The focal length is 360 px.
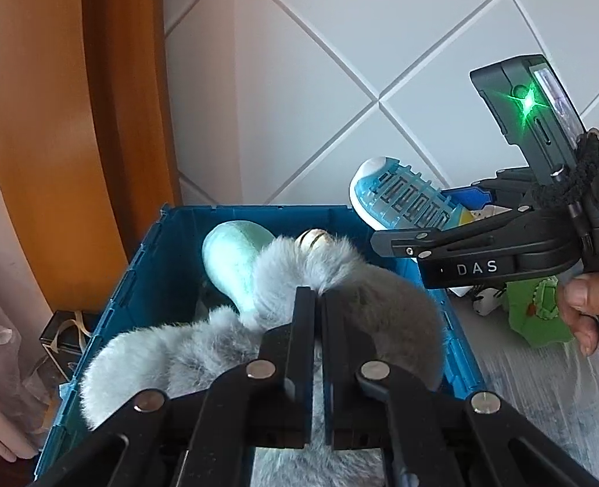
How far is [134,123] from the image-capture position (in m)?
0.576

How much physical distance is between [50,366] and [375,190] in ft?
4.026

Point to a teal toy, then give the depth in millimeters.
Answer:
(234, 262), 425 millimeters

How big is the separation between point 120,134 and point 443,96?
2.174ft

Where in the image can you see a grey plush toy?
[211, 349]

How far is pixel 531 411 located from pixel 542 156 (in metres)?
0.635

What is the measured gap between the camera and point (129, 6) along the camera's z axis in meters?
0.454

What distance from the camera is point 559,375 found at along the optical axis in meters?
0.575

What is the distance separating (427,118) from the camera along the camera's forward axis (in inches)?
27.84

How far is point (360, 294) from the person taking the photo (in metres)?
0.128

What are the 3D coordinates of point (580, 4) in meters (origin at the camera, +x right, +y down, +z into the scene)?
(0.704, -0.575, 0.526)

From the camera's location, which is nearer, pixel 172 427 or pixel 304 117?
pixel 172 427

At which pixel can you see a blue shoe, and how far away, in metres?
[397,204], 0.241 metres

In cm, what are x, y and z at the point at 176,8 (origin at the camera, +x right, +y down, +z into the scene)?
(-24.3, -44.1, 54.7)

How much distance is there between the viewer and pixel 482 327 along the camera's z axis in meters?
0.718

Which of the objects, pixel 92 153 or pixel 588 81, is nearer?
pixel 92 153

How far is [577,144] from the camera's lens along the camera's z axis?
0.387 feet

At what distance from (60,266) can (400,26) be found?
2.932 ft

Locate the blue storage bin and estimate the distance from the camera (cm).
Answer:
[129, 297], 40.3 cm

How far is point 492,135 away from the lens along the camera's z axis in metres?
0.731

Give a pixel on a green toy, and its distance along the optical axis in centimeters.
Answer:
[536, 315], 63.1 centimeters

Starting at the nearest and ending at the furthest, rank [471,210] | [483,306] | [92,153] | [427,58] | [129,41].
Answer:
[471,210] → [129,41] → [92,153] → [427,58] → [483,306]
